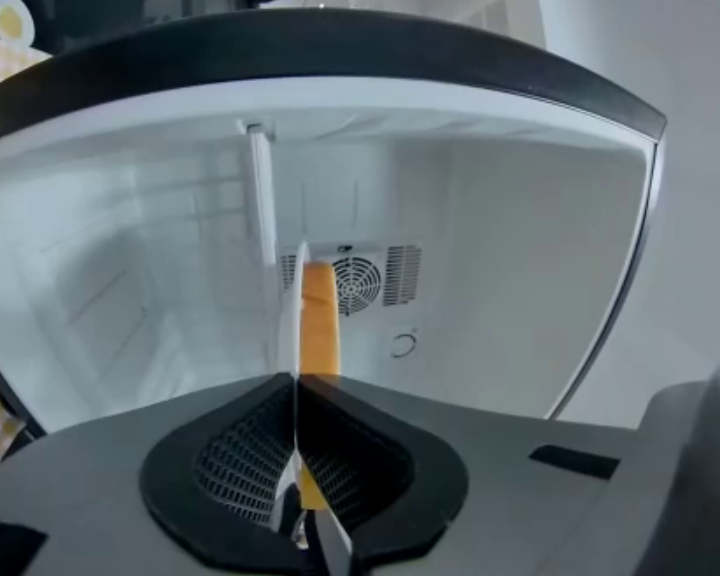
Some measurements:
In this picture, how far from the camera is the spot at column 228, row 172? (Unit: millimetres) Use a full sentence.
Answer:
The distance between the lens and the spot at column 228, row 172 is 232 millimetres.
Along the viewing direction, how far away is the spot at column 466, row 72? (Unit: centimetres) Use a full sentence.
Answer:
Relative to the camera, the spot at column 466, row 72 sits at a depth of 7.0 centimetres.
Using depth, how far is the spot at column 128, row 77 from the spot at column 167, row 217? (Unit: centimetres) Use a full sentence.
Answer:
Going straight from the spot at column 128, row 77 to the spot at column 167, row 217 covers 24.3 centimetres.
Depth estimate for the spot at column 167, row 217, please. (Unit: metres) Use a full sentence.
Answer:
The spot at column 167, row 217 is at a depth of 0.233 metres.
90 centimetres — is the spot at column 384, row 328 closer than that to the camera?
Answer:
yes
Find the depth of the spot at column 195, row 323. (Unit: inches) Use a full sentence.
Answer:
Relative to the camera, the spot at column 195, row 323 sits at a depth of 12.2 inches.
